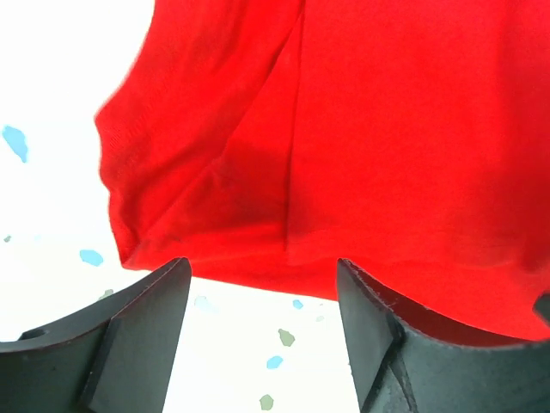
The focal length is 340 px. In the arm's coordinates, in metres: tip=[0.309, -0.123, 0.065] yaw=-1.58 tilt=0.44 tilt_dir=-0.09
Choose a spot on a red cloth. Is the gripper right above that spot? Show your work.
Red cloth: pixel (287, 137)
Where the gripper would land: (262, 216)
Gap right in the image ≈ 0.014 m
Gap up in the image ≈ 0.046 m
Image right, in the arm's axes = (cos(yaw), sin(yaw)) = (cos(-1.58), sin(-1.58)) = (-0.009, -1.000)
Image up, in the arm's axes = (-sin(yaw), cos(yaw)) = (1.000, -0.009)
Move = gap right * image right + gap up * image up = 0.014 * (-0.009, -1.000) + 0.046 * (1.000, -0.009) = (0.046, -0.014) m
New position = tip + move = (0.309, -0.123) + (0.046, -0.014) = (0.355, -0.137) m
Length of the move = sqrt(0.046^2 + (-0.014)^2) = 0.048 m
Lined up (within 0.02 m)? 0.048 >= 0.02, so no
